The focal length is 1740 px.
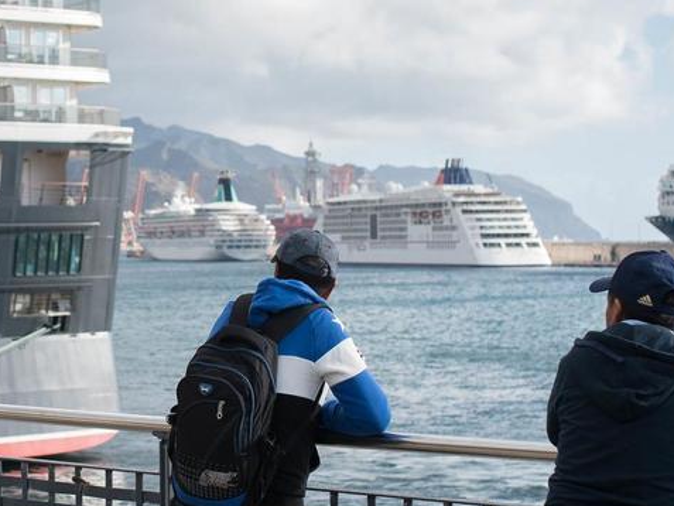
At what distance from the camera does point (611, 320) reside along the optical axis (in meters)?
4.40

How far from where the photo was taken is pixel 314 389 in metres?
4.69

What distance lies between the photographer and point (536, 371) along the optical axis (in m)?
57.8

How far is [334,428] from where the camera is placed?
4828 mm

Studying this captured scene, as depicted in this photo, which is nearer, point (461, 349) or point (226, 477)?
point (226, 477)

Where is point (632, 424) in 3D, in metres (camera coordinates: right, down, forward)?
(0.68, 0.40, 4.13)

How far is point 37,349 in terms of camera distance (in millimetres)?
29610

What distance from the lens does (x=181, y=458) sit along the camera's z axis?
474cm

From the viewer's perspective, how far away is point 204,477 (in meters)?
4.70

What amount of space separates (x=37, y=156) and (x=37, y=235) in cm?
209

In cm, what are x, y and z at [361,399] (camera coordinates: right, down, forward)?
(6, 39, 472)

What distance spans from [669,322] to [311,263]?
1.07m

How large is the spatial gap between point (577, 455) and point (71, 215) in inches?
1062

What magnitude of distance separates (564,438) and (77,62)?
97.1 feet

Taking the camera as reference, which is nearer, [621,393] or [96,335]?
[621,393]

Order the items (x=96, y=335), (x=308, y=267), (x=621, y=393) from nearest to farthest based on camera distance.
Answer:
(x=621, y=393) < (x=308, y=267) < (x=96, y=335)

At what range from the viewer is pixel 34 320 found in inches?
1178

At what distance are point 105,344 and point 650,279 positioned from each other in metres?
27.0

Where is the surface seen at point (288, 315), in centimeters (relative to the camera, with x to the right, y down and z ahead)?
(-13, 17, 471)

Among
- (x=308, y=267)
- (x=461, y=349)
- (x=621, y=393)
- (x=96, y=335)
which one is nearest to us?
(x=621, y=393)

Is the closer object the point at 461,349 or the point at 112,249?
the point at 112,249

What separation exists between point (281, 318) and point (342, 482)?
25971mm

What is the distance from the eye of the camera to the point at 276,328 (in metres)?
4.69
